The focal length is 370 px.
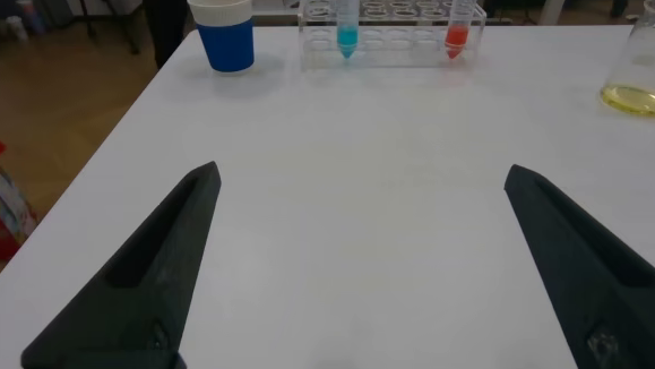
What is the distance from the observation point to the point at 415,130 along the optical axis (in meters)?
0.39

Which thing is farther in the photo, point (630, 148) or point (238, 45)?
point (238, 45)

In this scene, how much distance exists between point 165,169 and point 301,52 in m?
0.25

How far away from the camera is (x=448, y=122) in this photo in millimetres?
403

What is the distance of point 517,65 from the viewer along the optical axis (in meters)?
0.51

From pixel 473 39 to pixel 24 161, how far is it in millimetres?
1806

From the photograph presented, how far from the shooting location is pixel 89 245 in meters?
0.28

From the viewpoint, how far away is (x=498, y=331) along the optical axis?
22.9 centimetres

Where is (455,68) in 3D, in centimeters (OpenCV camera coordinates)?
(17.8, -16.1, 50.4)

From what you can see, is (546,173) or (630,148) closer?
(546,173)

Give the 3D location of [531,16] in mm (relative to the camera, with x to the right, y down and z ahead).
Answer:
(1577, -1300, 2792)

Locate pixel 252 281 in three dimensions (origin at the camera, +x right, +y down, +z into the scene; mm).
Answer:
(-53, 69, 259)

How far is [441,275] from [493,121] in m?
0.22

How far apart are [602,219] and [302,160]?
0.27m

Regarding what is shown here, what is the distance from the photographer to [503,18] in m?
2.75

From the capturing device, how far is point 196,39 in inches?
23.07

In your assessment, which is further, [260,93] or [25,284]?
[260,93]

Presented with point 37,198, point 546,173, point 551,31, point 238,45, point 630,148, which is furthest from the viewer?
point 37,198

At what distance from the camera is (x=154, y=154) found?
369mm

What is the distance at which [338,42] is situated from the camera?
0.49 m

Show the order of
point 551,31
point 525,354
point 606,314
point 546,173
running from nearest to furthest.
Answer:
point 606,314
point 525,354
point 546,173
point 551,31

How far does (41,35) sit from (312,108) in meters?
3.09

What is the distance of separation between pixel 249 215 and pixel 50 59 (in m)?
2.71
